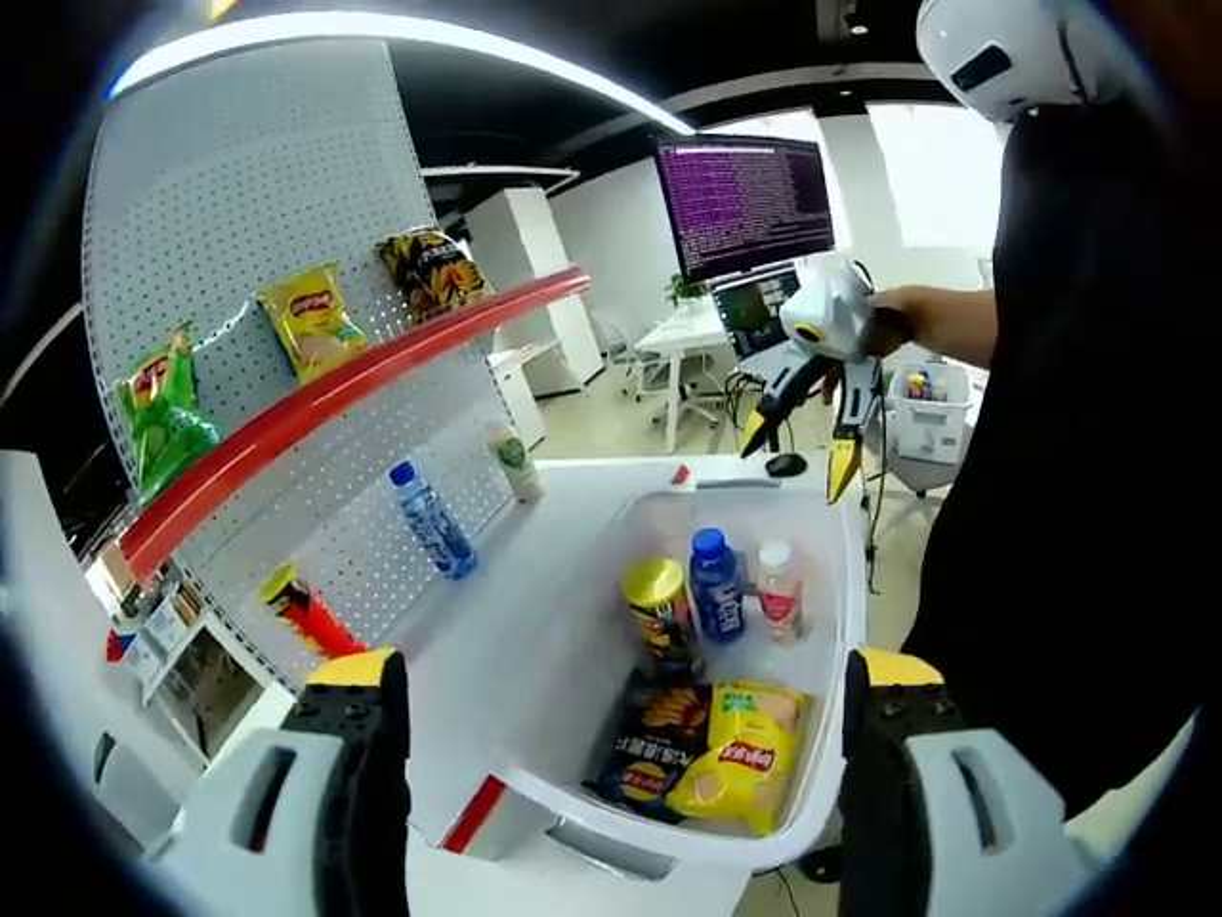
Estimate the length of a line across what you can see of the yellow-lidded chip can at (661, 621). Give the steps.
Actual size ≈ 5.9 cm
Edges: (638, 626), (689, 615)
Size in the image = sqrt((689 - 638)^2 + (626 - 615)^2) = 52 px
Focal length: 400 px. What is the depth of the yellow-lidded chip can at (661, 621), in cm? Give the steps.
Distance = focal length * actual size / size in the image = 400 * 5.9 / 52 = 45.4 cm
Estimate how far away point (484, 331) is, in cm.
42.0
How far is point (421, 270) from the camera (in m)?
0.534
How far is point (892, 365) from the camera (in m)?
1.280
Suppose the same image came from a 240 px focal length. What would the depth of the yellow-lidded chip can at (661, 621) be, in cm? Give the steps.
Distance = focal length * actual size / size in the image = 240 * 5.9 / 52 = 27.2 cm
